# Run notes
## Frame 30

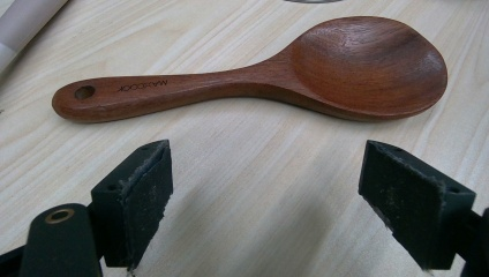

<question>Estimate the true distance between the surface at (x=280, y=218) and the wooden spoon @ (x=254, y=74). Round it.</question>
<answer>8 cm</answer>
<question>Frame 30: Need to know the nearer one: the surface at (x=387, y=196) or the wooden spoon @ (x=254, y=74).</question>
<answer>the surface at (x=387, y=196)</answer>
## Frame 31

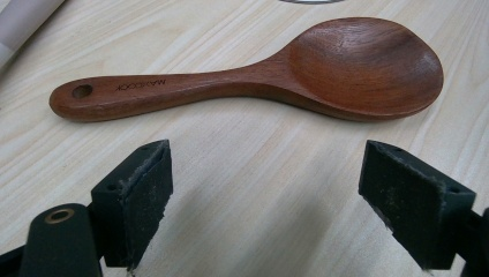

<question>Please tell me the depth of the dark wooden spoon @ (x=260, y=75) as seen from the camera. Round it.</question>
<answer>14 cm</answer>
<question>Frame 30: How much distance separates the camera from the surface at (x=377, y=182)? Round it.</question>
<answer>8 cm</answer>
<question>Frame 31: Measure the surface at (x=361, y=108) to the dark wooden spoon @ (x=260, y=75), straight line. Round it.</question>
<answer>6 cm</answer>
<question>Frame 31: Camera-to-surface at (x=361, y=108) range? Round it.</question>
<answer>13 cm</answer>
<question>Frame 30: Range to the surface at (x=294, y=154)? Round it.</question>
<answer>13 cm</answer>
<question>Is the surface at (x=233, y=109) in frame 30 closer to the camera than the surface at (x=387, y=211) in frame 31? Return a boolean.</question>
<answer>false</answer>
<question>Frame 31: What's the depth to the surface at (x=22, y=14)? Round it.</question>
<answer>14 cm</answer>
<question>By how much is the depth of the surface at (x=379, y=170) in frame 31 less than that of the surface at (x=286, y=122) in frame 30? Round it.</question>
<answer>6 cm</answer>
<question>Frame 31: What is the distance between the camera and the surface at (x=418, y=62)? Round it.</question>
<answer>15 cm</answer>
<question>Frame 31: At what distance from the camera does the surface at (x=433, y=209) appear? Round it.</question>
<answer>6 cm</answer>
